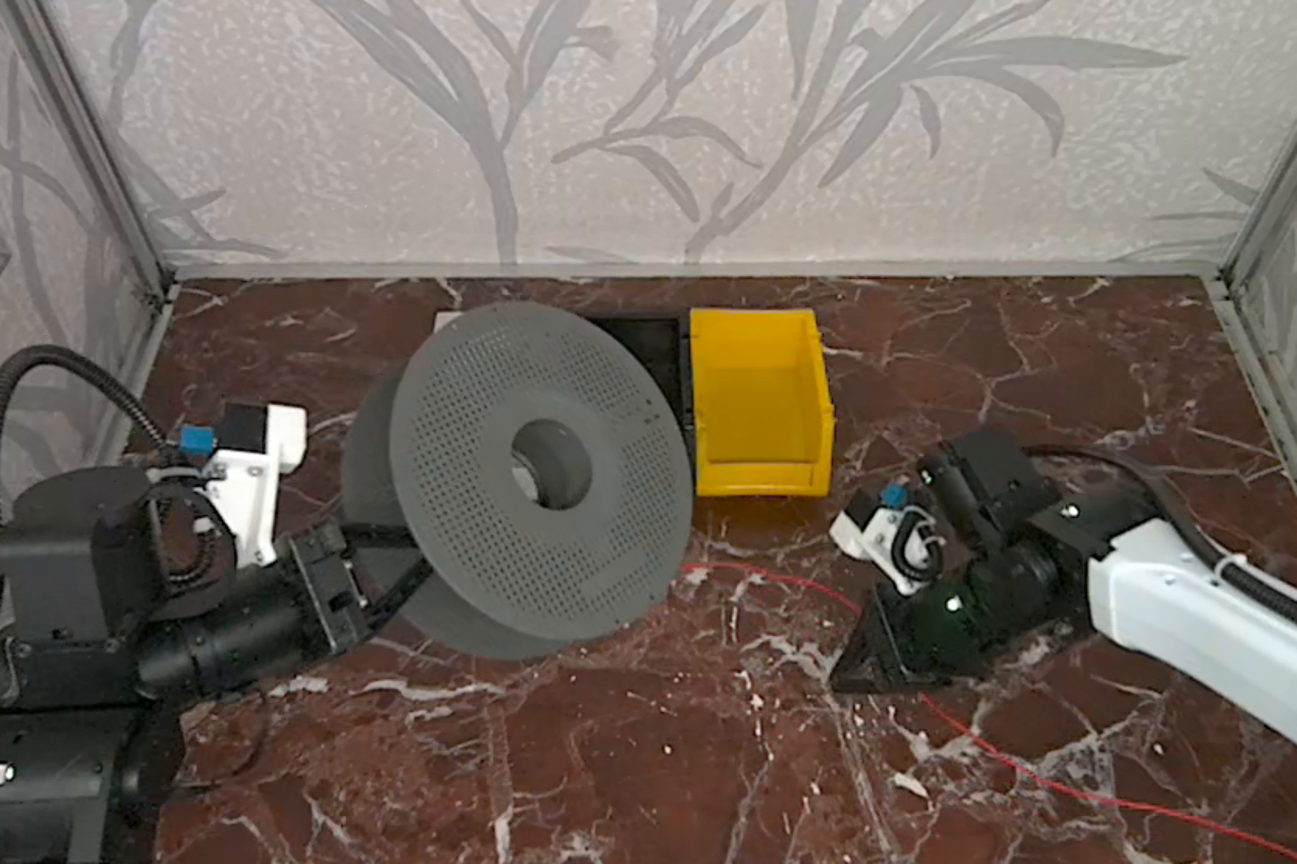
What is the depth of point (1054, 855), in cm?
85.2
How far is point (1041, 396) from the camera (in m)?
1.14
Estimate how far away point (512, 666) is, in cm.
95.0
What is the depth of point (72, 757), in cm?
45.8
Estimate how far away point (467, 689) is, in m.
0.94
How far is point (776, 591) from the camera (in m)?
1.00
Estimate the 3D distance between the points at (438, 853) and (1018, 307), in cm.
79.0
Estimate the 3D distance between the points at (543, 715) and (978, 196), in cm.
70.3
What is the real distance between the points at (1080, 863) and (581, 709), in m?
0.40
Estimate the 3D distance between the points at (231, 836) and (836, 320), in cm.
73.9
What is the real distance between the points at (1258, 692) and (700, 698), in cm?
48.0
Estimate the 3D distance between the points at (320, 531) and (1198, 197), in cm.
102.0
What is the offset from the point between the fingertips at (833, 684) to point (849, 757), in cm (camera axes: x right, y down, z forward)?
2.3, 7.6, 6.6
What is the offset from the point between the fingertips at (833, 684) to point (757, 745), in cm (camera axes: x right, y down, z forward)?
-4.9, 6.7, 7.0
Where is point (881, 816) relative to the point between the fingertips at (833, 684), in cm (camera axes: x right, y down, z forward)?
4.3, 11.1, 3.7
